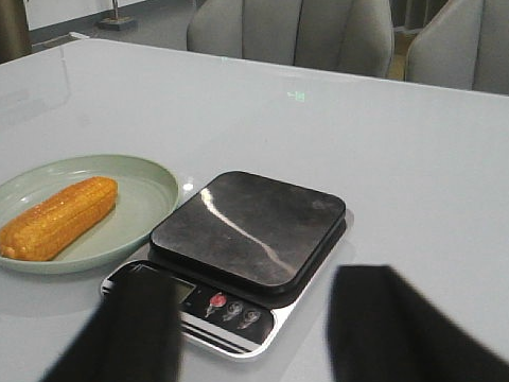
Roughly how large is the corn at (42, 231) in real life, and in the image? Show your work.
Physical size ≈ 12.6 cm
Opposite edges: (2, 255), (117, 189)
Apparent size = √((117 − 2)² + (255 − 189)²) = 133 px
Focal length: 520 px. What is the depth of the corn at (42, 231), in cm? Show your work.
Distance from the camera = focal length × physical size ÷ apparent size = 520 × 12.6 ÷ 133 = 49.3 cm
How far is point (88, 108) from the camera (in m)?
0.815
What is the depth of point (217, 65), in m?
1.005
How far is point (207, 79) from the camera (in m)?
0.929
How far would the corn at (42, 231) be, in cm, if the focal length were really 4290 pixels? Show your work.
Distance from the camera = focal length × physical size ÷ apparent size = 4290 × 12.6 ÷ 133 = 406.4 cm
